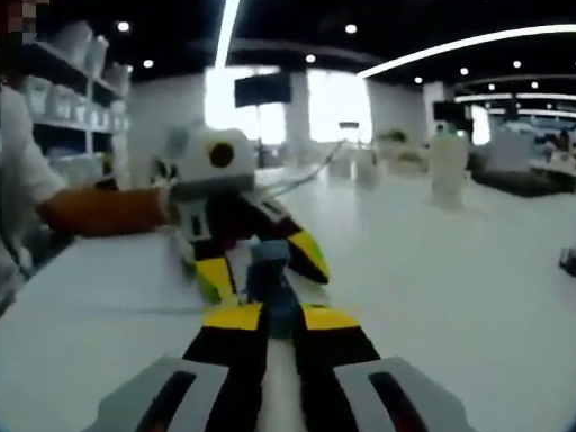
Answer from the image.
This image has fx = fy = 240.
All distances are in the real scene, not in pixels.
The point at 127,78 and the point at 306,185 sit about 3853 mm from each other.
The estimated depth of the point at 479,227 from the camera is 260 mm.
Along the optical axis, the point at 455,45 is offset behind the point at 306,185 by 1993 mm.
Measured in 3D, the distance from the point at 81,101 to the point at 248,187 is 2513 mm.
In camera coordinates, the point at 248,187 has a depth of 238 mm.
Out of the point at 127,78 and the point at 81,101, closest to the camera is the point at 81,101.
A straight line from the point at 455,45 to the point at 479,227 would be 4691 mm long.
